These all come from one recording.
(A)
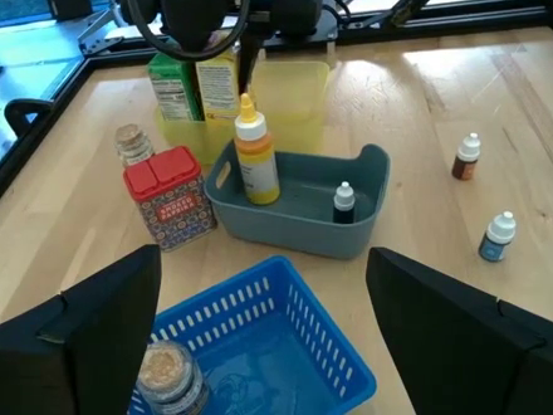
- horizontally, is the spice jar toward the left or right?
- left
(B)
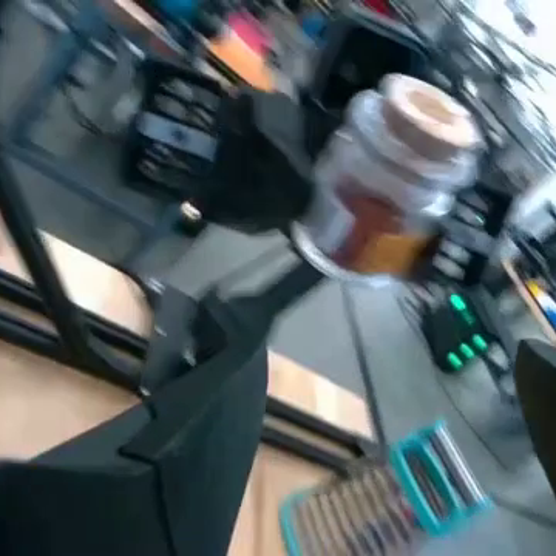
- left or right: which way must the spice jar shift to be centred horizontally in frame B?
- left
